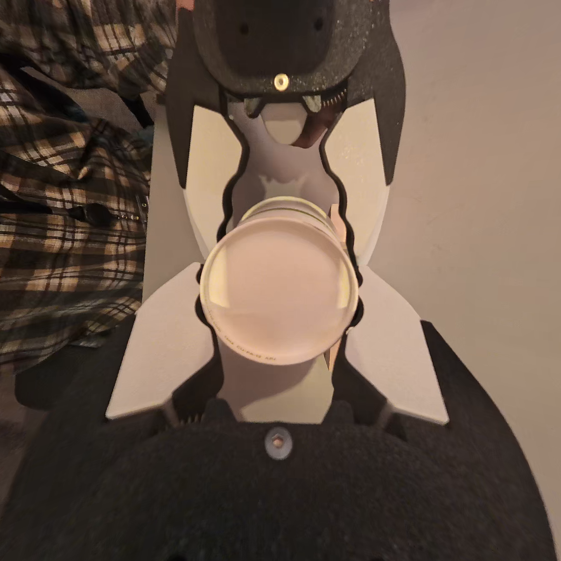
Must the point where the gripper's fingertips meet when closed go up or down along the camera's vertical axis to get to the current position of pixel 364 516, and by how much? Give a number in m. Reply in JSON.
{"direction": "down", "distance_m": 0.049}

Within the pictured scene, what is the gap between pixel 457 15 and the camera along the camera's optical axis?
10.64 inches

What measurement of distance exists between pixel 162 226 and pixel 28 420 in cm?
144.6

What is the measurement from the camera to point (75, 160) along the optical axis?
0.994ft

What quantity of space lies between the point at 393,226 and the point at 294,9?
21.5cm

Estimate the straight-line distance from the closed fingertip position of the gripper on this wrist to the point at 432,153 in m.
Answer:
0.25

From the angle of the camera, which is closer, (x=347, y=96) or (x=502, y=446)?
(x=502, y=446)

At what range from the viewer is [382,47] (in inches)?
3.95

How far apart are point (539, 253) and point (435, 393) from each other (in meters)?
0.30

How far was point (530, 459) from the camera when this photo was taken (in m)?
0.24

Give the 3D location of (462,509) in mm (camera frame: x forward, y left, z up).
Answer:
(41, -32, -40)

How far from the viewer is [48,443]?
2.04 inches

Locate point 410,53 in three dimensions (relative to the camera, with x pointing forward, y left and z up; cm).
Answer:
(27.3, -15.1, 26.4)

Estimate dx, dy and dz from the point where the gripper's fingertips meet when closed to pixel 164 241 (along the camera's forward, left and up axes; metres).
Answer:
(0.146, 0.143, 0.039)

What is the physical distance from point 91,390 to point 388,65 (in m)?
0.16

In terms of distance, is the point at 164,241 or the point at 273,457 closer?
the point at 273,457

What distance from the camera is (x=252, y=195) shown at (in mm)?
282

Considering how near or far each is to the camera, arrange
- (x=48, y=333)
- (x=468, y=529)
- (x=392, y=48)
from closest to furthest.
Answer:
(x=468, y=529)
(x=392, y=48)
(x=48, y=333)

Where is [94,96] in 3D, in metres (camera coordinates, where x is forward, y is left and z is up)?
(1.124, 0.888, 0.879)

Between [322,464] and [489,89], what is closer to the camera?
[322,464]

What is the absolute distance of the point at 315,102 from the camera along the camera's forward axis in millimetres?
111

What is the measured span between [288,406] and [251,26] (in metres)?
0.30

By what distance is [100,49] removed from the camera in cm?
21.2

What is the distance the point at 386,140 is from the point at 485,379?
0.27 meters

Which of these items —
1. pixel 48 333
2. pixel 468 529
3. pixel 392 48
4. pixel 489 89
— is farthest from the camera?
pixel 48 333

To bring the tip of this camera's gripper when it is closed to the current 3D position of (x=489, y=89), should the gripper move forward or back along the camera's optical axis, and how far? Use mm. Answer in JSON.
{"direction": "forward", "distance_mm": 119}

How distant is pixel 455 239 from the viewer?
25.8 cm
